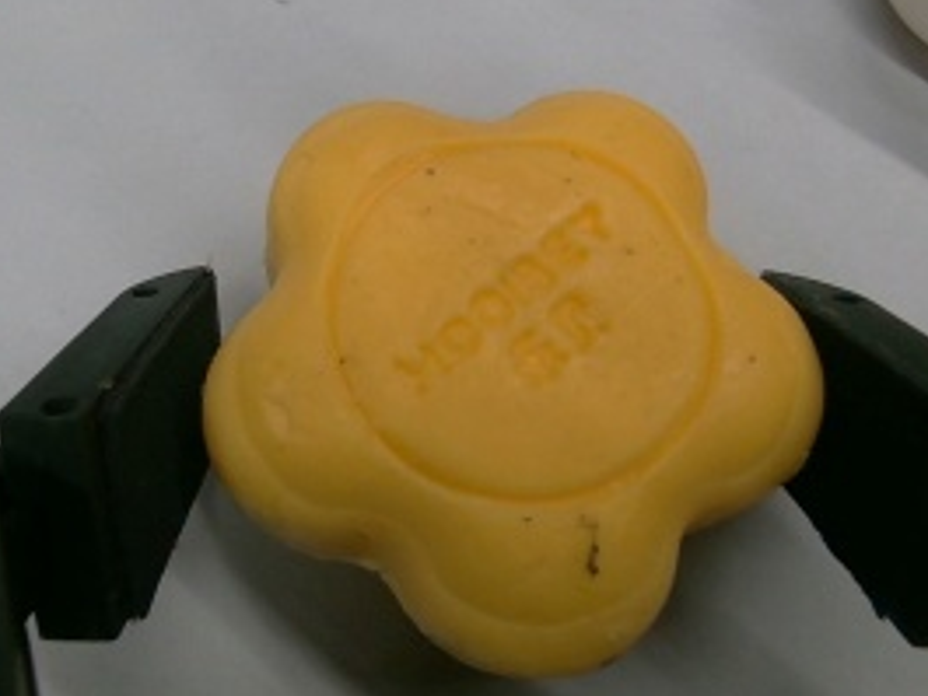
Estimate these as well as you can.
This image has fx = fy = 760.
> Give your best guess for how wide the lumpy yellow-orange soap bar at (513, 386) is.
5.4 cm
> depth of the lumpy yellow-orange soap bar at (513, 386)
7.2 cm
